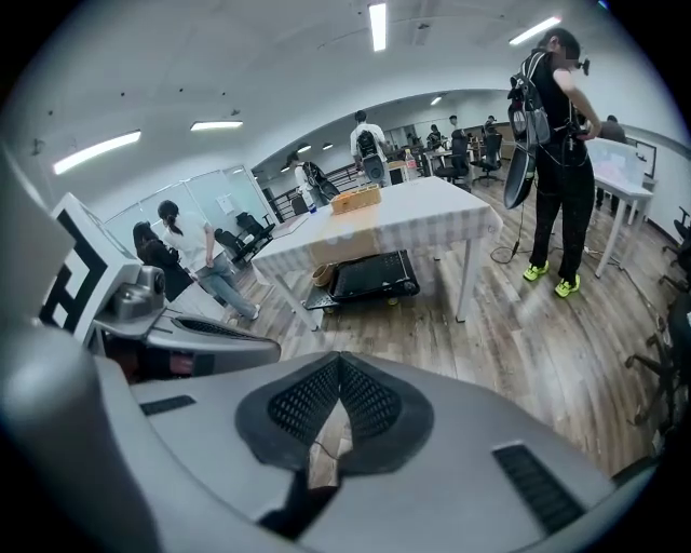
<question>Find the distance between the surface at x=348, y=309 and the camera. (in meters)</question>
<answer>I'd estimate 1.37 m.</answer>
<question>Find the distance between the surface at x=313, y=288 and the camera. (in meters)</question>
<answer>The depth is 1.49 m.</answer>
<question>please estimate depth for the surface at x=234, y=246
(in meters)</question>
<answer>Close to 3.15 m.</answer>
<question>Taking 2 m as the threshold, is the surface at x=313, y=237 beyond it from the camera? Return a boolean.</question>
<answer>false</answer>
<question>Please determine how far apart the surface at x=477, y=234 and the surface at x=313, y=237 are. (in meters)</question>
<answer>It's about 0.74 m.</answer>
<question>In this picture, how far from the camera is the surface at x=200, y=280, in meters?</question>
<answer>It's roughly 1.33 m from the lens.</answer>
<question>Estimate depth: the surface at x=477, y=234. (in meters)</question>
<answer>Roughly 0.55 m from the viewpoint.</answer>
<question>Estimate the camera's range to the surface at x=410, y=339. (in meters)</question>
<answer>The depth is 0.96 m.</answer>
